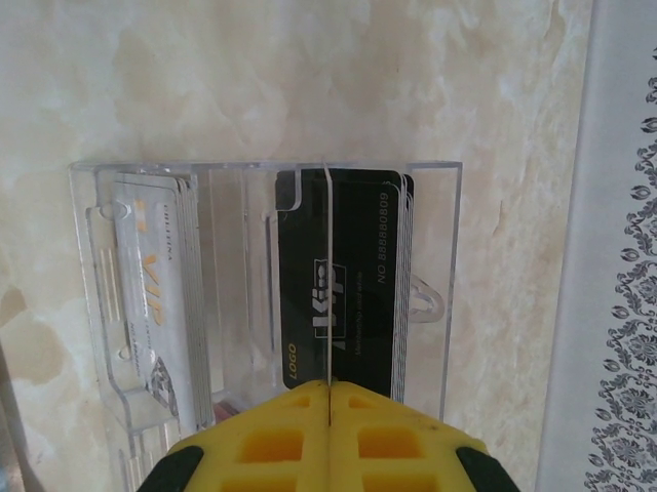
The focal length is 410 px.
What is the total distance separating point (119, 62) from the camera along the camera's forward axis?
0.152m

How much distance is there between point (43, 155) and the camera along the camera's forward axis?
0.472 ft

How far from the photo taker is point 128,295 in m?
0.160

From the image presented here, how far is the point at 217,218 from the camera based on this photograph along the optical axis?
18.3 cm

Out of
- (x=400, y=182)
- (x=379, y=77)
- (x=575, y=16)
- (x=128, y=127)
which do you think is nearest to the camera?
(x=400, y=182)

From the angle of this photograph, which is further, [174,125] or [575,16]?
[575,16]

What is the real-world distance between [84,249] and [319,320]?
9.8 cm

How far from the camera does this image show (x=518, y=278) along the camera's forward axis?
35.2 cm

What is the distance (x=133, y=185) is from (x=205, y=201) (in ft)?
0.133

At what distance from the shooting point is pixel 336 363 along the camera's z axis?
13.6cm

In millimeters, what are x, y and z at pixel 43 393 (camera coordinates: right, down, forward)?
(-113, 57, 158)

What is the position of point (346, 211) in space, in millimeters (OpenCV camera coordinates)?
(5, -12, 123)

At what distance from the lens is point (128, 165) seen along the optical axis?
161 mm

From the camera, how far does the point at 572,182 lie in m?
0.384

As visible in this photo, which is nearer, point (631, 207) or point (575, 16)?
point (575, 16)

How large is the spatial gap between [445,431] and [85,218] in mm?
149

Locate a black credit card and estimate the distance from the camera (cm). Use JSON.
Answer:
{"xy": [359, 277], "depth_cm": 12.4}

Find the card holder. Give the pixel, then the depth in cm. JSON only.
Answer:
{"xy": [436, 246], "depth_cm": 28.0}

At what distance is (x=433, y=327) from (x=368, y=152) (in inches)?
5.56
